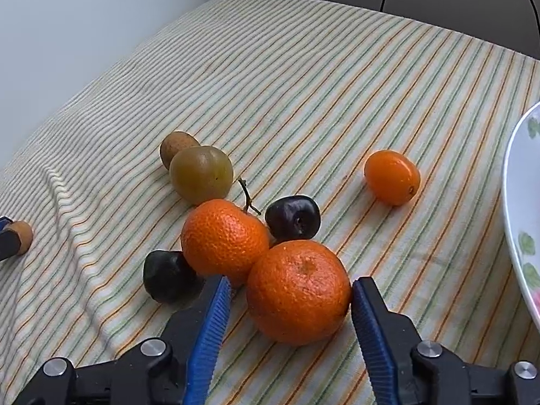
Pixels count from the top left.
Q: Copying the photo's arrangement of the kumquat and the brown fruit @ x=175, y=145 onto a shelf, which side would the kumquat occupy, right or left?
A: right
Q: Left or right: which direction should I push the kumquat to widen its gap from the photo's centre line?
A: right
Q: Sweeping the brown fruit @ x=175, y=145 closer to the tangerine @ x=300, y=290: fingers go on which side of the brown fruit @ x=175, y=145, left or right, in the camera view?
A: left
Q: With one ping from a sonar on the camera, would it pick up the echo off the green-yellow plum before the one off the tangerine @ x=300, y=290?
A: no
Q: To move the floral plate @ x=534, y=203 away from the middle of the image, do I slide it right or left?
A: right
